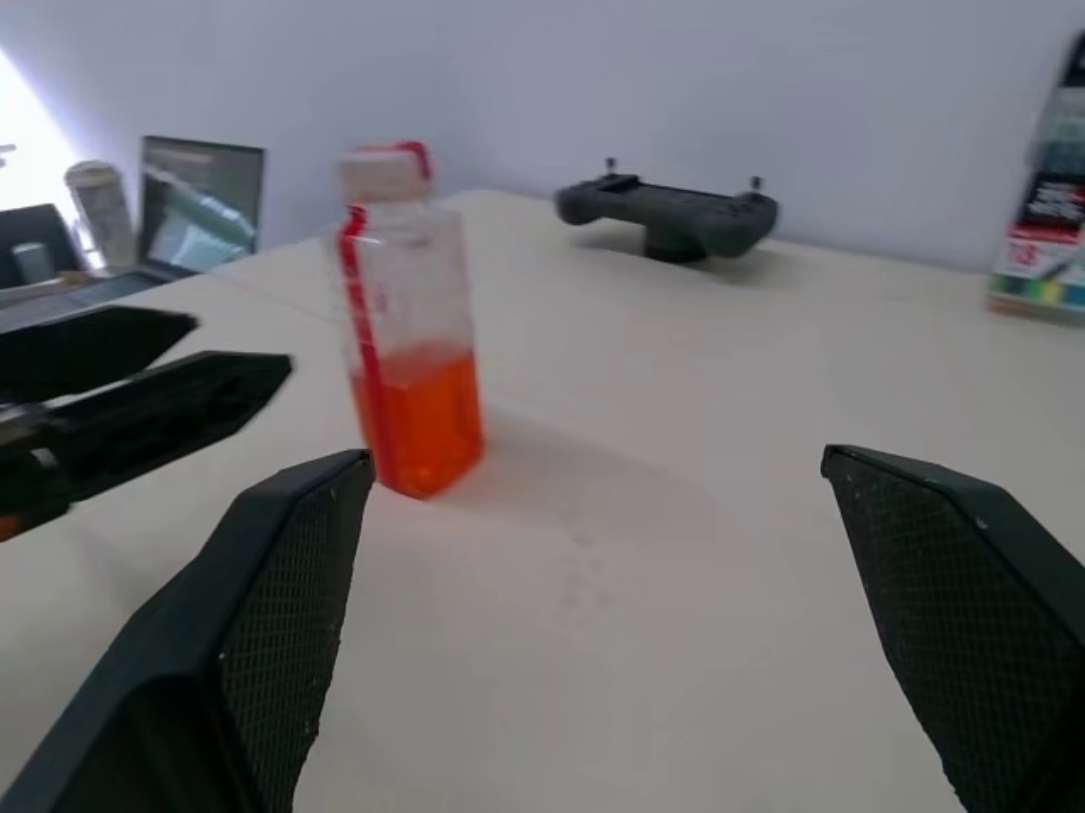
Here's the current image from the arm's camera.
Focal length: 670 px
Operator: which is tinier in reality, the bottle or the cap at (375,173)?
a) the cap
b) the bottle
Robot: a
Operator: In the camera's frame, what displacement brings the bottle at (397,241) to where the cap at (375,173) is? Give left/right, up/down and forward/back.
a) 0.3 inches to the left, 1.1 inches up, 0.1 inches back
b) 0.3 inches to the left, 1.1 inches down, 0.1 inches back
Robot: a
